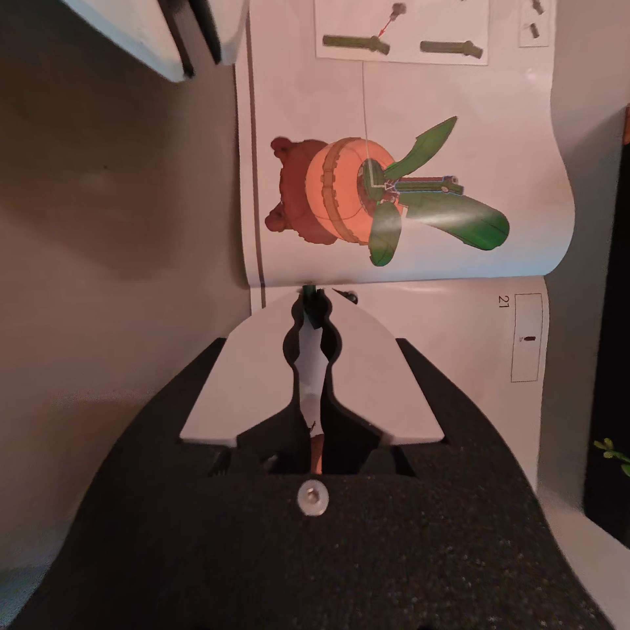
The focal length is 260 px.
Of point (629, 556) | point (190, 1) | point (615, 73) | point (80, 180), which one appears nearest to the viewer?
point (190, 1)

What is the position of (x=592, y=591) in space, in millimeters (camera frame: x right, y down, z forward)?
(193, 192, 184)

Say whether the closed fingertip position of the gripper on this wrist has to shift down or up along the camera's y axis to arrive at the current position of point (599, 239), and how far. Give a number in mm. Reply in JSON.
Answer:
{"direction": "up", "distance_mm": 36}

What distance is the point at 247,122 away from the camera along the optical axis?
0.449ft

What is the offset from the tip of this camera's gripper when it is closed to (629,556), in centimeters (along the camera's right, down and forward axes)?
(22.1, 17.9, 4.1)

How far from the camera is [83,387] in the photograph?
0.142 metres

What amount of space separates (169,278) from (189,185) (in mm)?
50

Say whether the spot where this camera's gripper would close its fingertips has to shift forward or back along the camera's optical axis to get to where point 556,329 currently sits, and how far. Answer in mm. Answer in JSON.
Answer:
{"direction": "forward", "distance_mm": 23}

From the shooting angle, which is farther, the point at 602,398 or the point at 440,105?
the point at 602,398

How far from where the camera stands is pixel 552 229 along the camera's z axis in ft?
0.468

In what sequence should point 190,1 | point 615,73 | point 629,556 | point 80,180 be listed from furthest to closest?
point 629,556 → point 615,73 → point 80,180 → point 190,1

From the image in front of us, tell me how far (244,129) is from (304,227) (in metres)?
0.060

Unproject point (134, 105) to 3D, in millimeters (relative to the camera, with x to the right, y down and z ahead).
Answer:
(-91, -105, 133)

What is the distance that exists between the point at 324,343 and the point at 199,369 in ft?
0.163

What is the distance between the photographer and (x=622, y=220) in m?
0.159

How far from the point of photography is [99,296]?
0.139 m

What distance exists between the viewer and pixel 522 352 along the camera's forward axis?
0.164 metres

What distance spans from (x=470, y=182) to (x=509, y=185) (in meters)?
0.022

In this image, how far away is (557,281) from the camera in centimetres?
16.3

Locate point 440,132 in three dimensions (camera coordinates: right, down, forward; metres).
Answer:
(0.069, -0.101, 0.145)

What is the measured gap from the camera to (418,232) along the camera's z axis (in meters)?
0.138

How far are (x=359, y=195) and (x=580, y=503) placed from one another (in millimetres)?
248

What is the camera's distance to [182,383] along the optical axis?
7.7 cm

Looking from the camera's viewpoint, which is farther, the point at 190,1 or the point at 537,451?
the point at 537,451

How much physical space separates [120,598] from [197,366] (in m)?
0.051

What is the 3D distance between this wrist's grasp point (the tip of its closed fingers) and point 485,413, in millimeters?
132

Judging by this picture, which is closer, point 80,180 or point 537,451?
point 80,180
